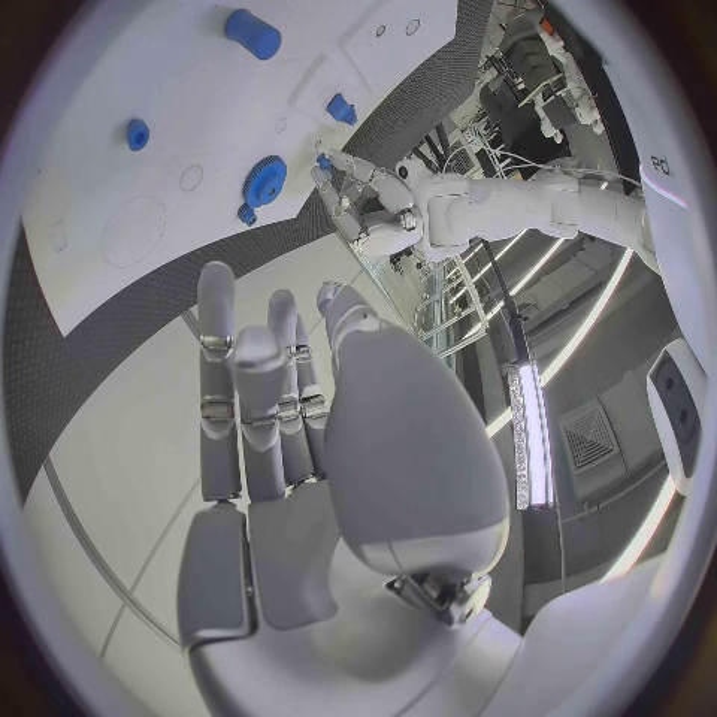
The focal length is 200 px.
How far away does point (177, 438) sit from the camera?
2.835ft

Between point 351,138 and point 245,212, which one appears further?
point 351,138

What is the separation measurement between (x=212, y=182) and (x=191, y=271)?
0.128m

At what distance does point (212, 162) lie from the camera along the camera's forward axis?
130 mm

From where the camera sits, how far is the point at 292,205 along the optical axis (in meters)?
0.331

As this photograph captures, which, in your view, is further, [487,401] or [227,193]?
[487,401]

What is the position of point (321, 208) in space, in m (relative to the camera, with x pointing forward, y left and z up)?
(0.448, 0.074, 0.300)

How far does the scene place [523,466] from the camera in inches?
16.62

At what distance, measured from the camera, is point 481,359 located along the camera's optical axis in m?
2.213

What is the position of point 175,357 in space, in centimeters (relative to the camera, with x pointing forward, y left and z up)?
(91.6, 103.1, 0.2)

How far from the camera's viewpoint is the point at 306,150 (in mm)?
223

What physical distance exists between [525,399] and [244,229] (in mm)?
797

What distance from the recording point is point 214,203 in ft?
0.575

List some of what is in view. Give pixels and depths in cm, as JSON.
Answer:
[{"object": "gear", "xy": [265, 181], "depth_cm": 19.7}]

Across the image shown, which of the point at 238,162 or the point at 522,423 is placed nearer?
the point at 238,162

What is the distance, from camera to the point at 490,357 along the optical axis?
7.002 feet

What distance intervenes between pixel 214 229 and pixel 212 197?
49 mm

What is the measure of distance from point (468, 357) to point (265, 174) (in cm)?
268.8
